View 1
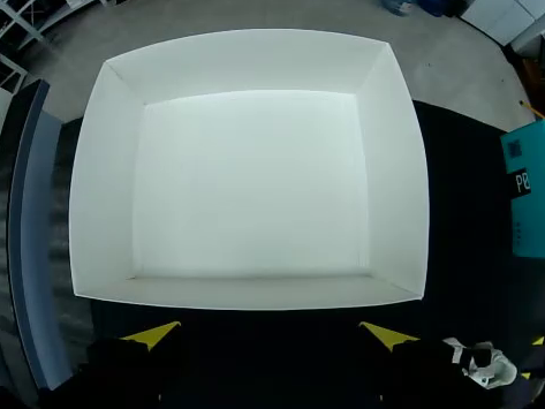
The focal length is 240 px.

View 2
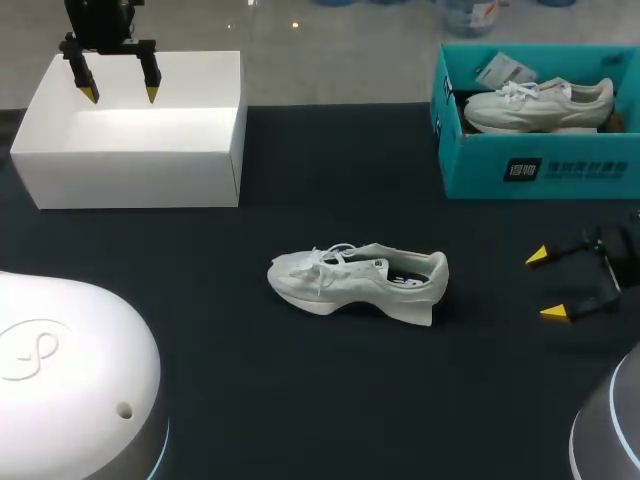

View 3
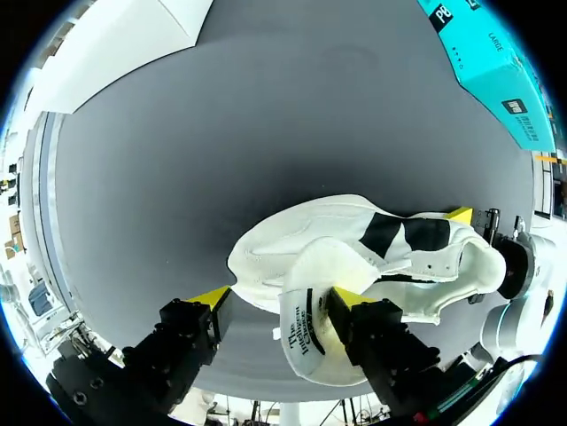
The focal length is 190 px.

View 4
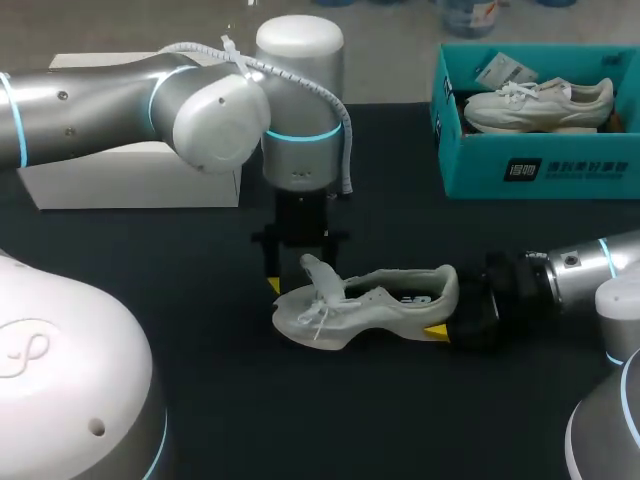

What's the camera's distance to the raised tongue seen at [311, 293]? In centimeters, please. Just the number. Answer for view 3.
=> 10
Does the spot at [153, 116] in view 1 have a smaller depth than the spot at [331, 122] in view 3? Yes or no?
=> No.
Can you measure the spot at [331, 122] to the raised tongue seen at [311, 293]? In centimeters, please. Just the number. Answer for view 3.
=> 16
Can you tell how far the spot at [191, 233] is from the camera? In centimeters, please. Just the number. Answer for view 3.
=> 20
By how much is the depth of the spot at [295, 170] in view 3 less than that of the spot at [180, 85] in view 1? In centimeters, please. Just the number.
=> 16
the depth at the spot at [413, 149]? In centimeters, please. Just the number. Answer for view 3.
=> 17
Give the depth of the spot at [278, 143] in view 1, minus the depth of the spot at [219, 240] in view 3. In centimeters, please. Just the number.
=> 17
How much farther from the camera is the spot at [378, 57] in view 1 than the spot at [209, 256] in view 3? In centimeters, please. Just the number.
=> 7
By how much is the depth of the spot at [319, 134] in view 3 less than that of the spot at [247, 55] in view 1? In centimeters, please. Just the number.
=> 12
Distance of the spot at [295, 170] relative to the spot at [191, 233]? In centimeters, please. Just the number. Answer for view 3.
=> 13
